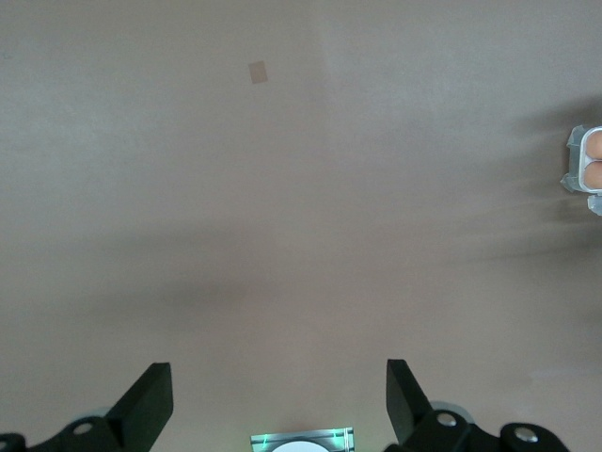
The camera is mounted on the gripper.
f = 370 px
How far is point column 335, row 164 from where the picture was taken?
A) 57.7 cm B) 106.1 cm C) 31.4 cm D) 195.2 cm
A
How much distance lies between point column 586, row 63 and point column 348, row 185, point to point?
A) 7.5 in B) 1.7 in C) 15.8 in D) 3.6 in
C
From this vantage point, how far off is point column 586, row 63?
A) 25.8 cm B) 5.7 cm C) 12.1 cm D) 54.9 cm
D
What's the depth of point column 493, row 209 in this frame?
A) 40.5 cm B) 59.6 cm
B
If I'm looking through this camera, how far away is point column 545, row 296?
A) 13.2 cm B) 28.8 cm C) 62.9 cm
C
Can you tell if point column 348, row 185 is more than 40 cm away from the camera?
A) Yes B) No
A
